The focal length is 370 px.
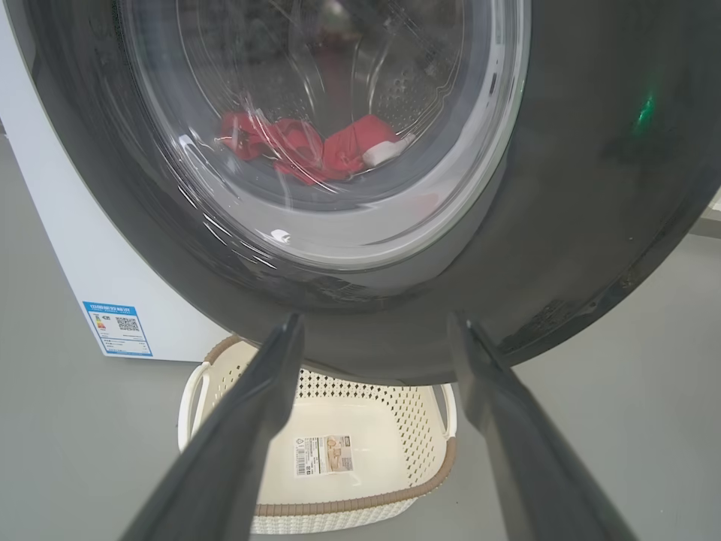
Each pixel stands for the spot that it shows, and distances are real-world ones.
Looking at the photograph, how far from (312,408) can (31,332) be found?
1.602 feet

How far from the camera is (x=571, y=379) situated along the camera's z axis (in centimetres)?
69.1

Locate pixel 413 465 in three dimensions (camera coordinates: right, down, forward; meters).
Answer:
(0.073, 0.267, 0.482)

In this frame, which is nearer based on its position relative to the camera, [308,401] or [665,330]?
[308,401]

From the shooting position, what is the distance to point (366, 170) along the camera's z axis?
0.462 metres

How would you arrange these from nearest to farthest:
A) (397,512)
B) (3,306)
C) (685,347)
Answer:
(397,512)
(3,306)
(685,347)

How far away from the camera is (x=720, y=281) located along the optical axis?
1.104 metres

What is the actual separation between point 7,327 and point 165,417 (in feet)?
1.109

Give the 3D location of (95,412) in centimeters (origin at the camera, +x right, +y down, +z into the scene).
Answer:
(-38.0, 20.4, 52.2)

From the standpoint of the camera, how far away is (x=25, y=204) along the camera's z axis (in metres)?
0.880

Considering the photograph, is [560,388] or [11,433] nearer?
[11,433]

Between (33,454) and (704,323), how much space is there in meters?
1.423

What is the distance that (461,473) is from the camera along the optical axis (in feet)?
1.705

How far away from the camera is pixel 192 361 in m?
0.606

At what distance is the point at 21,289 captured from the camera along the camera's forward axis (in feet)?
2.233

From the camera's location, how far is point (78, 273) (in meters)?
0.467

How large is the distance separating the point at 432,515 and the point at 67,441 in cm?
50.4

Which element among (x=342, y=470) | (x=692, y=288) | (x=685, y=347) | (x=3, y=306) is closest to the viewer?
(x=342, y=470)

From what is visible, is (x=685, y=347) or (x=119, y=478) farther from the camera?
(x=685, y=347)

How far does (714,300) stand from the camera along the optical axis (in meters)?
1.006

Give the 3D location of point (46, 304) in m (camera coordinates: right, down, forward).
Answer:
(-0.561, 0.061, 0.660)

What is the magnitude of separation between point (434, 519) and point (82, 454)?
0.475m
